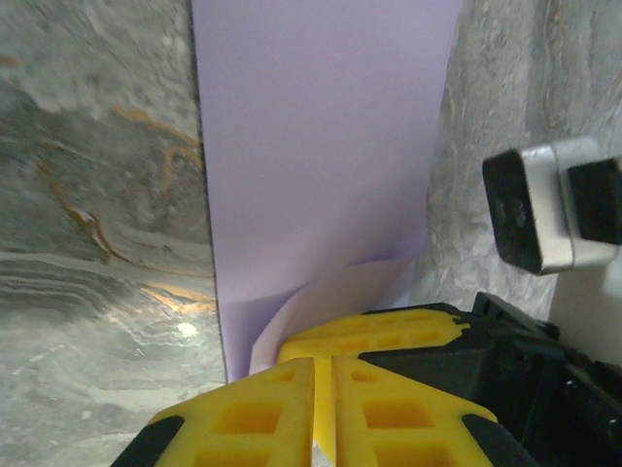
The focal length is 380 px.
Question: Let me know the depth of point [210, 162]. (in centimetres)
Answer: Around 9.8cm.

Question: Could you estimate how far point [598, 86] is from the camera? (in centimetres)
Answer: Around 24.4cm.

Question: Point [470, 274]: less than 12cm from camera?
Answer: No.

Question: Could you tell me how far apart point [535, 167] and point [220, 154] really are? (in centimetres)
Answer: Around 9.0cm.

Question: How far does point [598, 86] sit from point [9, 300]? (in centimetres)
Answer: Around 31.7cm.

